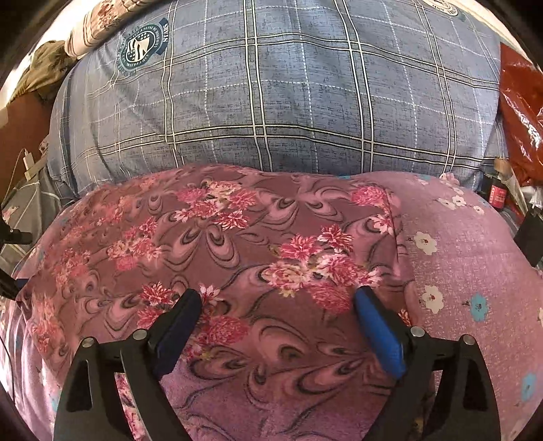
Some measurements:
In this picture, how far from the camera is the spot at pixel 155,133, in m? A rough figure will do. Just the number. 0.29
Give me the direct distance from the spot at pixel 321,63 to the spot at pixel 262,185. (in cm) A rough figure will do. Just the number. 21
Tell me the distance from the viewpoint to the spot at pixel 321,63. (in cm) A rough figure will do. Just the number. 22
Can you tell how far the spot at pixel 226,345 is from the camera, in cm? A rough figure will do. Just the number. 9
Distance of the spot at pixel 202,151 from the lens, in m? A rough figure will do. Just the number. 0.30
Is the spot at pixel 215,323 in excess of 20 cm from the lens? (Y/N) N
